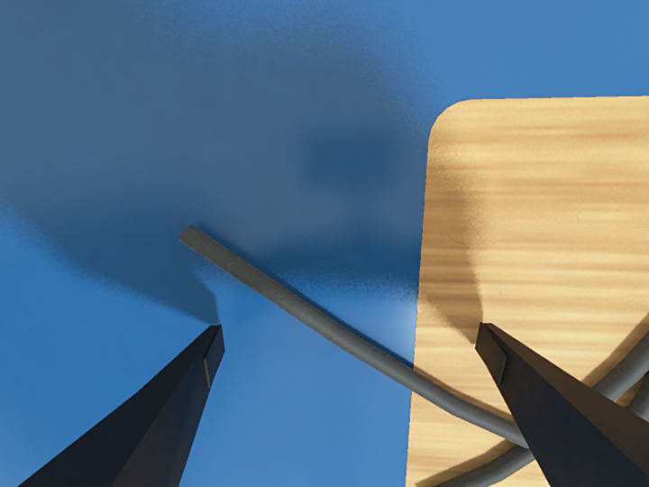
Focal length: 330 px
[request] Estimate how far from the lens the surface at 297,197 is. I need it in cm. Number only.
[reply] 11
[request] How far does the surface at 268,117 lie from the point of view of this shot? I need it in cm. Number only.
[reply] 10
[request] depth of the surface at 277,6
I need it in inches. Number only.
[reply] 4
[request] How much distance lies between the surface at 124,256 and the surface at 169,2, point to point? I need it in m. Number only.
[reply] 0.08
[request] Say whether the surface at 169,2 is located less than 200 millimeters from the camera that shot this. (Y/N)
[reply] Y
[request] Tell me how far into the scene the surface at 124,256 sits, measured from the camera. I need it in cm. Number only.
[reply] 12
